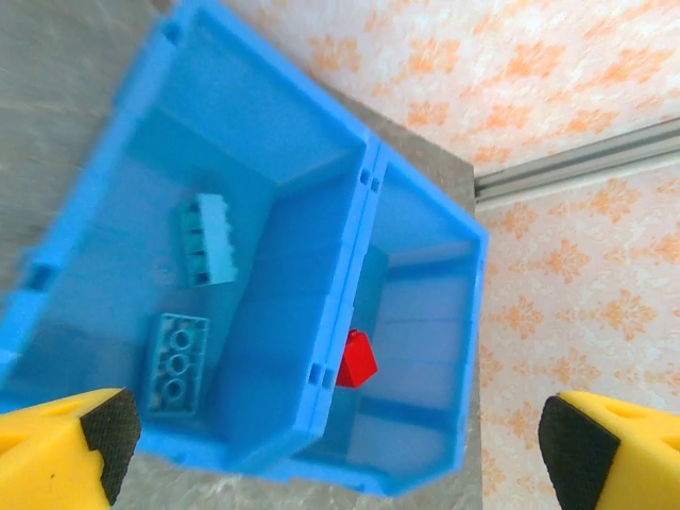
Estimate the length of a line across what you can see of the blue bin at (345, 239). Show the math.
Physical span: about 24.5 cm
Edge pixels: (208, 469), (319, 89)
Span in the image = sqrt((319 - 208)^2 + (469 - 89)^2) = 396 px
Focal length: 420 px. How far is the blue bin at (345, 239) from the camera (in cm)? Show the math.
Depth = focal length * physical span / span in the image = 420 * 24.5 / 396 = 26.0 cm
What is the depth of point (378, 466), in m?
0.35
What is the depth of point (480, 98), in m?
0.46
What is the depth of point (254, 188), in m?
0.35
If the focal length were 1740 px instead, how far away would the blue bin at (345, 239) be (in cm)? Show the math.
Depth = focal length * physical span / span in the image = 1740 * 24.5 / 396 = 107.7 cm
